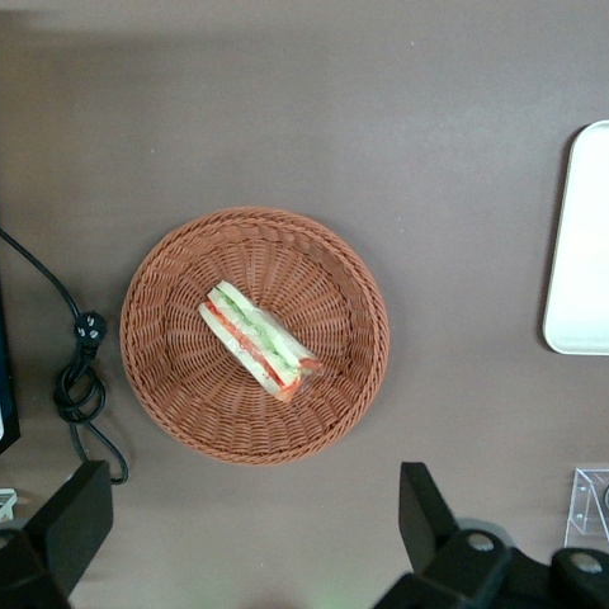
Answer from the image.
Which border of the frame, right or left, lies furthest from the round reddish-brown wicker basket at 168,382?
Right.
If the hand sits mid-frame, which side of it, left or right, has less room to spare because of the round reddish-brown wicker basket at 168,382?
Left.
